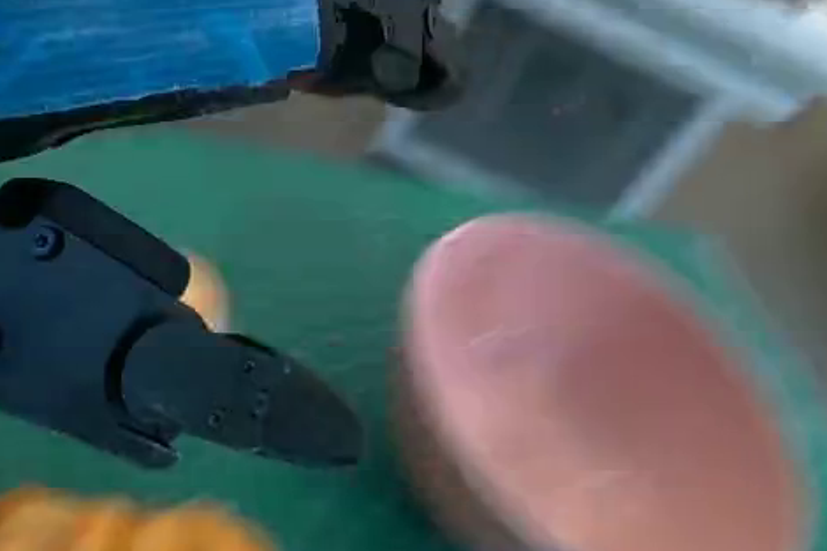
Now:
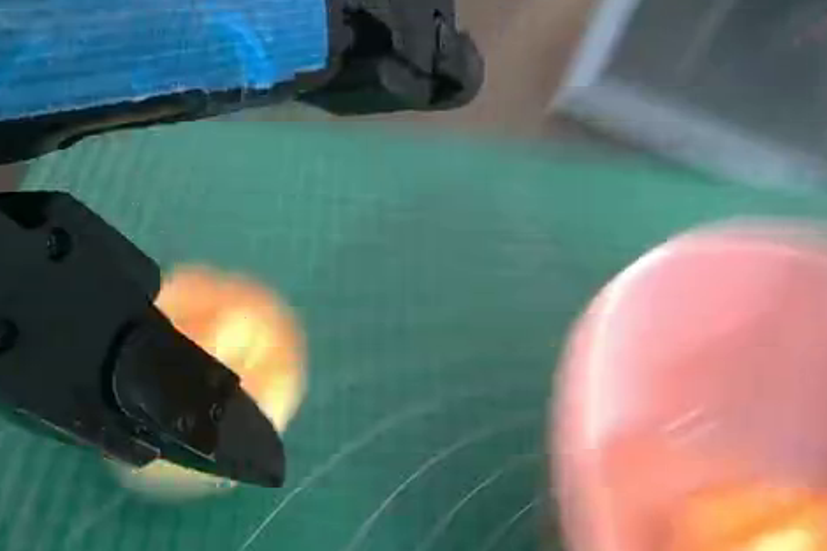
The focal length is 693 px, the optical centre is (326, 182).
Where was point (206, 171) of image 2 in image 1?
[103, 170]
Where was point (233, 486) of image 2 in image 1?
hidden
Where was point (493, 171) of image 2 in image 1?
[332, 186]
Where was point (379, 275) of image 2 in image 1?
[246, 257]
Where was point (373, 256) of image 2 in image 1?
[242, 243]
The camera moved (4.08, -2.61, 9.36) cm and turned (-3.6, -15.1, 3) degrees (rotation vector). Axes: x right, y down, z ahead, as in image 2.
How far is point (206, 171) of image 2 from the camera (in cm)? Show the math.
Same point in image 1: (103, 170)
Lens distortion: small
With the camera's turn undone = (103, 170) rotated by (3.6, 15.1, -3) degrees = (291, 134)
Parallax in x = 291 − 206 = 85 px
Pixels from centre = 291 − 326 = -35 px
Depth = (focal length × move right − pixels from centre × move ahead) ÷ parallax = (693 × 4.08 − (-35) × 9.36) ÷ 85 = (2827.44 − (-327.6)) ÷ 85 = 3155.04 ÷ 85 = 37.1 cm
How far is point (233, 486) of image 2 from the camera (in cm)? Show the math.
Same point in image 1: hidden, so can't triangulate
Depth ≈ 26.1 cm
